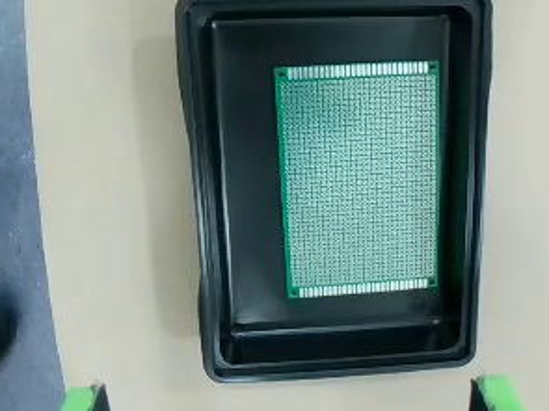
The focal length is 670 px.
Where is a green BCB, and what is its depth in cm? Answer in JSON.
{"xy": [360, 179], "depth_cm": 33.0}
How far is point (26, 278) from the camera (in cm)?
125.6
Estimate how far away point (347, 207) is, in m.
0.333
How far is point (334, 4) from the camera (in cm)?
27.7
